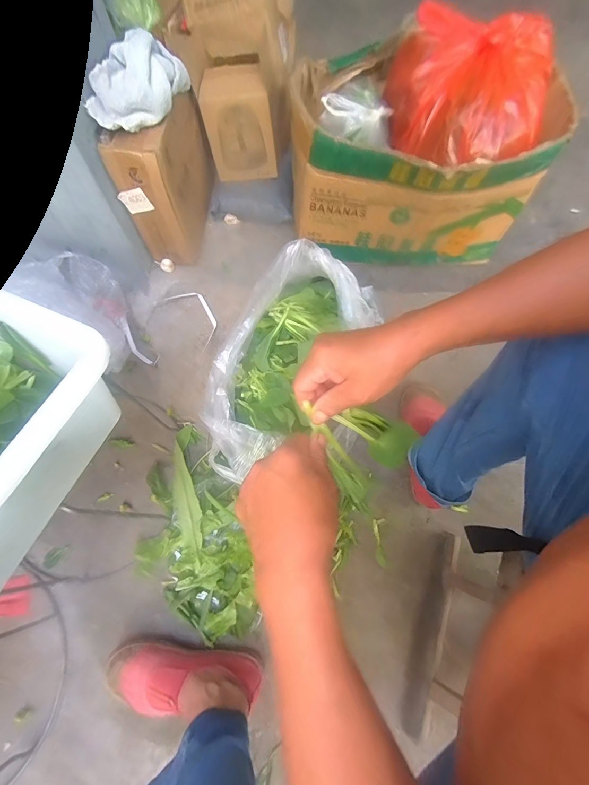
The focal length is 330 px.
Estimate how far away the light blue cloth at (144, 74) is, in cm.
54.6
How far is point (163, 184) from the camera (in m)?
0.633
